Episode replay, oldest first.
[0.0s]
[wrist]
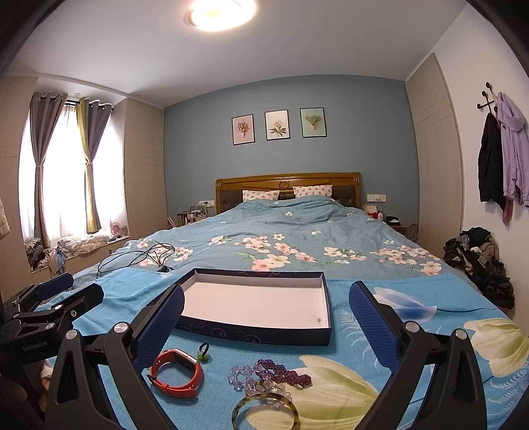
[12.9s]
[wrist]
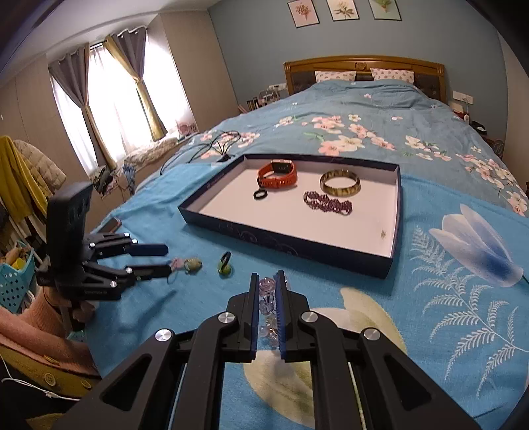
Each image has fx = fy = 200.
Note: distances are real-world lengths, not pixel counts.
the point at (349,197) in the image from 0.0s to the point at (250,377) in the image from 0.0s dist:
228.4cm
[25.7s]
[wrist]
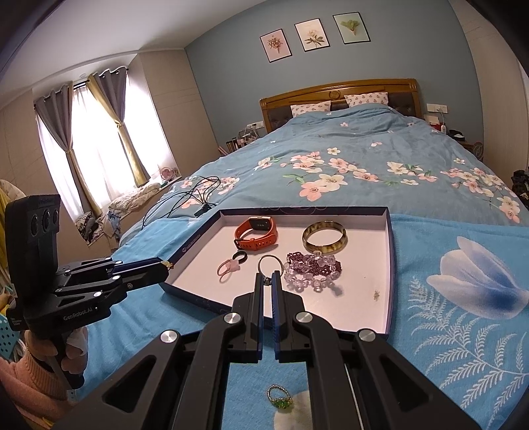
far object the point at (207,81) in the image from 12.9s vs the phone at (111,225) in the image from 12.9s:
the point at (207,81) in the image from 12.9s
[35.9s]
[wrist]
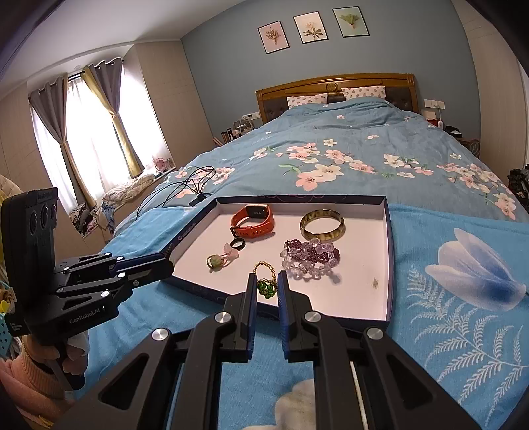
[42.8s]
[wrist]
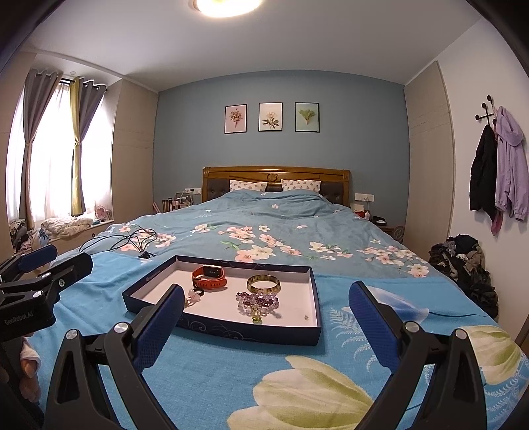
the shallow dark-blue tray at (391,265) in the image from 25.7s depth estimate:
17.4cm
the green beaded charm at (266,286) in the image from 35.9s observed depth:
12.6cm
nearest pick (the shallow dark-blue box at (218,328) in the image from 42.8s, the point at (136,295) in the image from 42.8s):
the shallow dark-blue box at (218,328) in the image from 42.8s
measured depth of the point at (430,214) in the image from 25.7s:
34.6cm
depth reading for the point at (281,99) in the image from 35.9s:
193.5cm
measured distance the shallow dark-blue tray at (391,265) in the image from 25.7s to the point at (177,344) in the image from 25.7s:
19.6cm
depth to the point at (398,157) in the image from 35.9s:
64.8cm
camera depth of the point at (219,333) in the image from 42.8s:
23.5cm
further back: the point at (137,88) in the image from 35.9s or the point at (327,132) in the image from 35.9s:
the point at (137,88) in the image from 35.9s
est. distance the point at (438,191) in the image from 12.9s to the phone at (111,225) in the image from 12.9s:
65.5cm
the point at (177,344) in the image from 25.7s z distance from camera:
6.1cm
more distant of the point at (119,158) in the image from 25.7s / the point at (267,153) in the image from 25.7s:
the point at (119,158) in the image from 25.7s
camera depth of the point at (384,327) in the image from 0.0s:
6.7cm
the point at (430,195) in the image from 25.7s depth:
40.5cm
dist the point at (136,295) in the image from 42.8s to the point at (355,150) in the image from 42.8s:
252.0cm
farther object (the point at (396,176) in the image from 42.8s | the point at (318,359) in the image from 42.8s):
the point at (396,176) in the image from 42.8s
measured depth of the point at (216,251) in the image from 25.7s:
32.8cm
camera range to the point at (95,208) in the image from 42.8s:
197.4cm
